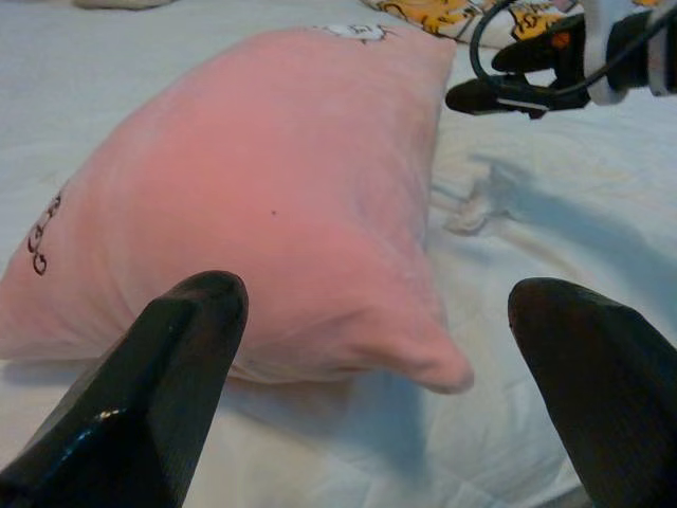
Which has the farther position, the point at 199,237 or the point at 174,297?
the point at 199,237

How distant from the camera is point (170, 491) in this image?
2.71 inches

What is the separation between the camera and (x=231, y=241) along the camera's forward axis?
198 millimetres

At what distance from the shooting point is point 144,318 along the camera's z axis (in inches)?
2.91

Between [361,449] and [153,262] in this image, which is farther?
[361,449]

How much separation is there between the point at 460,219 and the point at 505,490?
0.219 m

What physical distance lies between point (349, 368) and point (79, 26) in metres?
0.897

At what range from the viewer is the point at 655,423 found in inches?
2.38

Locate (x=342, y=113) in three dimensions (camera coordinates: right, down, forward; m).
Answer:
(0.000, -0.084, 0.261)

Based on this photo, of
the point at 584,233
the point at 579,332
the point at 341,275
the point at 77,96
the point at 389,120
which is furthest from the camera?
the point at 77,96

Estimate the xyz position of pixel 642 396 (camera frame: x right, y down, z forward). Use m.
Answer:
(0.043, 0.021, 0.063)

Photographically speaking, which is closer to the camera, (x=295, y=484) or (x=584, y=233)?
(x=295, y=484)

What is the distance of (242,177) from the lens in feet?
0.686

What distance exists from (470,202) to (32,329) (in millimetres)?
355

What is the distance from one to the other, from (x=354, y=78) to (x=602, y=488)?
0.927ft

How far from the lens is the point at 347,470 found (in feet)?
0.830

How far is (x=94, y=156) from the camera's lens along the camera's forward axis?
0.826 ft

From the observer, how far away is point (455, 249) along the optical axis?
37.3cm

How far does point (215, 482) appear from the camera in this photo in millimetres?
239

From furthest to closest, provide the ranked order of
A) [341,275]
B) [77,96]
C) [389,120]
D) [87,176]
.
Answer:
[77,96]
[389,120]
[87,176]
[341,275]

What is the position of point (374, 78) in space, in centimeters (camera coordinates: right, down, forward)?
(2.4, -12.5, 31.1)

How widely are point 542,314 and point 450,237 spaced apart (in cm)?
29.6

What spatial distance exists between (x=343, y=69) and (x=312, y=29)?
9.1 cm
